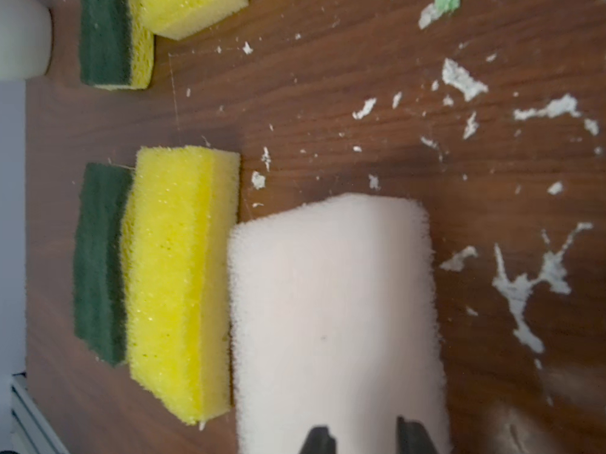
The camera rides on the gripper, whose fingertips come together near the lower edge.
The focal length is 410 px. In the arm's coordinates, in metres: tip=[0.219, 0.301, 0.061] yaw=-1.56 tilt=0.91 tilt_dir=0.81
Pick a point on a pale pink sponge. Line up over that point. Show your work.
Pale pink sponge: at (337, 304)
Where the gripper would land: (361, 441)
Gap right in the picture ≈ -0.009 m
Gap up in the picture ≈ 0.030 m
Picture right, in the arm's axes = (cos(yaw), sin(yaw)) = (cos(-1.56), sin(-1.56)) = (0.011, -1.000)
Picture up, in the arm's axes = (-sin(yaw), cos(yaw)) = (1.000, 0.011)
Move = gap right × picture right + gap up × picture up = -0.009 × (0.011, -1.000) + 0.030 × (1.000, 0.011) = (0.030, 0.009) m
Goal = tip + move = (0.219, 0.301) + (0.030, 0.009) = (0.249, 0.310) m
Distance to move = √(0.030² + 0.009²) = 0.031 m
Lined up to begin with (within 0.02 m)? 0.031 ≥ 0.02, so no
